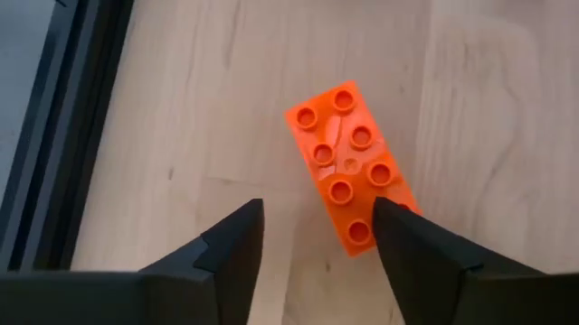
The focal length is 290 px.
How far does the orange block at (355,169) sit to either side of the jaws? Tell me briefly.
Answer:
That's 1.3 centimeters to the right.
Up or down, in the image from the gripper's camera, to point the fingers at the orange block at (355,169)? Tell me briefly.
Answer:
Up from the camera's view.
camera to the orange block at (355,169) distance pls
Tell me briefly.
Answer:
That's 10.8 centimeters.
